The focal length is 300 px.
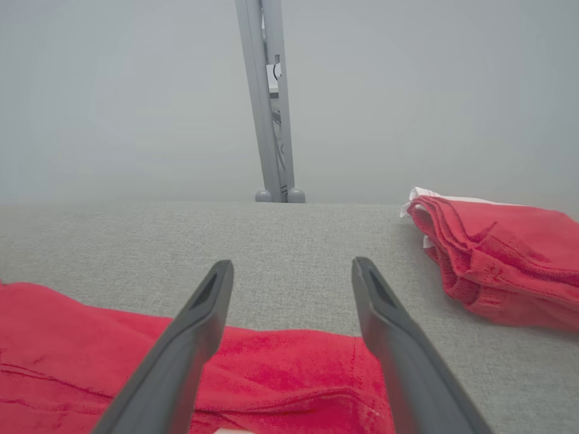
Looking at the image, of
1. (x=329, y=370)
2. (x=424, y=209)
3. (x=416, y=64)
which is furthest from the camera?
(x=416, y=64)

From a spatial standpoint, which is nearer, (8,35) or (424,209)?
(424,209)

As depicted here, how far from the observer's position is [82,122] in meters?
0.631

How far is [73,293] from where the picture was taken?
0.845ft

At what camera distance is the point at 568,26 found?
39.7 centimetres

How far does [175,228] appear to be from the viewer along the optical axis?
0.340m

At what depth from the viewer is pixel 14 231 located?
37.8 centimetres

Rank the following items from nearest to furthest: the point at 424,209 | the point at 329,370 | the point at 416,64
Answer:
the point at 329,370
the point at 424,209
the point at 416,64

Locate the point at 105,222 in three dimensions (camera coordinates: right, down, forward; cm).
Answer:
(-23.2, 0.7, 37.2)

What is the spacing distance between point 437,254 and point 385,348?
0.685 feet

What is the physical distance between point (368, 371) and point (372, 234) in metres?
0.155

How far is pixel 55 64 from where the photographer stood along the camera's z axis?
563mm

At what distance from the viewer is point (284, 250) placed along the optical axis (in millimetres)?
284

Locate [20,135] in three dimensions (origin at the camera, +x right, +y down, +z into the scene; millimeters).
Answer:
(-634, -193, 676)

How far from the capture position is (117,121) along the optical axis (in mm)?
617

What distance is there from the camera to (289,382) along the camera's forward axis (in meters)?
0.163

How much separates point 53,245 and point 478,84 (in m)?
0.639

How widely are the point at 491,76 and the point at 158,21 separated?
0.548 metres

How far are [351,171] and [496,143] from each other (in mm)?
254

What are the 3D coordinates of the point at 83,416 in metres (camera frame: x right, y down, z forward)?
(-0.116, 0.113, 0.162)

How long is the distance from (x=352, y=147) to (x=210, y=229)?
0.356 meters

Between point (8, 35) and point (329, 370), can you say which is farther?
point (8, 35)

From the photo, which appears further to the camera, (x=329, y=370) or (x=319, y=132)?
(x=319, y=132)
